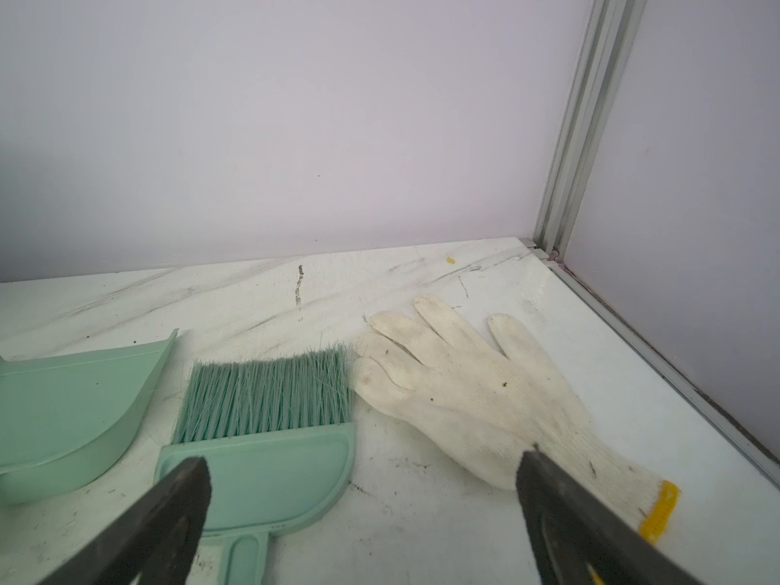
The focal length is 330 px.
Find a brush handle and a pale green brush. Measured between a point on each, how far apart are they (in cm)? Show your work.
Brush handle: pixel (246, 547), depth ≈ 17.2 cm
Pale green brush: pixel (265, 415), depth ≈ 22.9 cm
Gap across the image ≈ 4.3 cm
Depth gap = 22.9 - 17.2 = 5.7 cm
Straight-line distance = sqrt(gap across the image^2 + depth gap^2) = sqrt(4.3^2 + 5.7^2) = 7.1 cm
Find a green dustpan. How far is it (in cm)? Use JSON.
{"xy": [31, 427], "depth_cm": 23.0}
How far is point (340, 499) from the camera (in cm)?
18.8
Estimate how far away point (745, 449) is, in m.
0.214
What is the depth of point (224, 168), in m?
0.374
